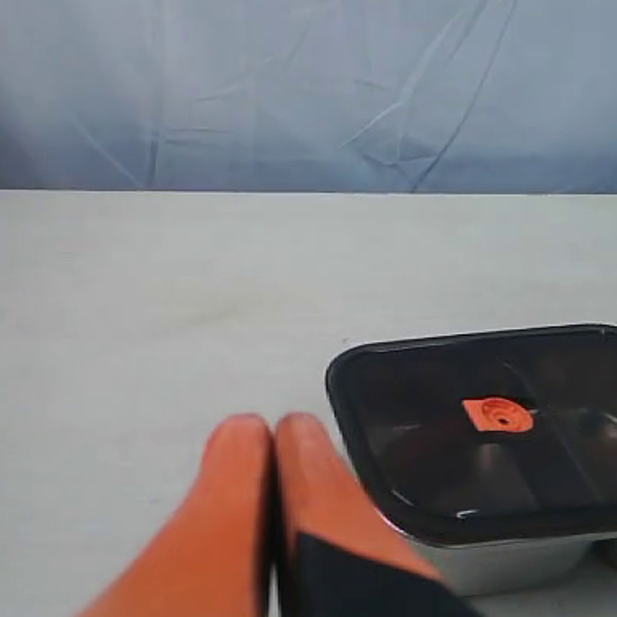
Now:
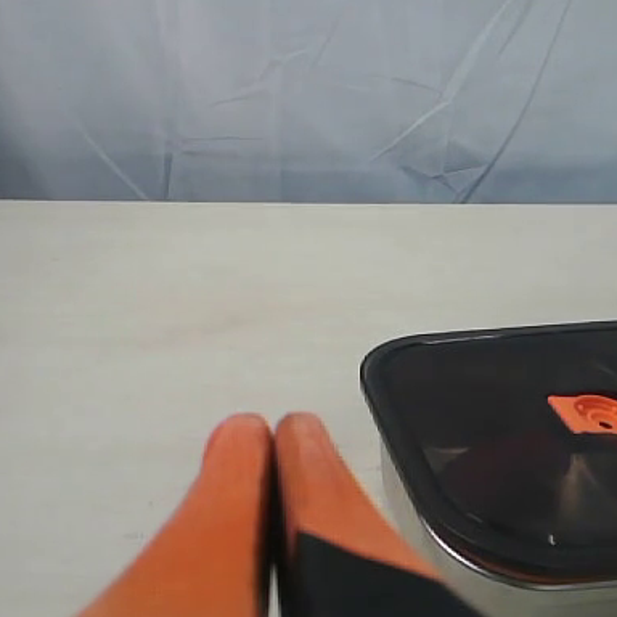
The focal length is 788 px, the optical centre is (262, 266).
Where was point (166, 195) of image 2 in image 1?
[153, 179]
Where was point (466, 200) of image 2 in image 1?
[418, 186]
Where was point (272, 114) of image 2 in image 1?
[248, 111]
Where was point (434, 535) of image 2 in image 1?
[377, 509]
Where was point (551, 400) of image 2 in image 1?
[465, 403]
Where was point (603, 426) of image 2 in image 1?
[501, 423]
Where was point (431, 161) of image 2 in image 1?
[388, 152]
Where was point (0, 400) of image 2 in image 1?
[35, 387]
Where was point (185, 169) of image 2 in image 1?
[169, 155]
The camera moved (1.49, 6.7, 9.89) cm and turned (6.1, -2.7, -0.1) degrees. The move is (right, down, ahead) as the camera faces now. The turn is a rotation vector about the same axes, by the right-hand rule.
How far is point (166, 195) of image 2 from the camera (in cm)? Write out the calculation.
Same point in image 1: (153, 179)
Lens distortion: small
Corrected for the turn = (153, 179) rotated by (-6.1, 2.7, 0.1) degrees = (191, 263)
Parallax in y = 263 − 195 = 68 px
Pixels from centre = 263 − 266 = -3 px
Depth = (focal length × move down − pixels from centre × move ahead) / parallax = (788 × 6.7 − (-3) × 9.89) / 68 = (5279.6 − (-29.67)) / 68 = 5309.27 / 68 = 78.1 cm
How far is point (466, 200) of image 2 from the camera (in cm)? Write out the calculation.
Same point in image 1: (418, 186)
Lens distortion: small
Corrected for the turn = (418, 186) rotated by (-6.1, 2.7, 0.1) degrees = (456, 270)
Parallax in y = 270 − 200 = 70 px
Pixels from centre = 270 − 266 = 4 px
Depth = (focal length × move down − pixels from centre × move ahead) / parallax = (788 × 6.7 − 4 × 9.89) / 70 = (5279.6 − 39.56) / 70 = 5240.04 / 70 = 74.9 cm
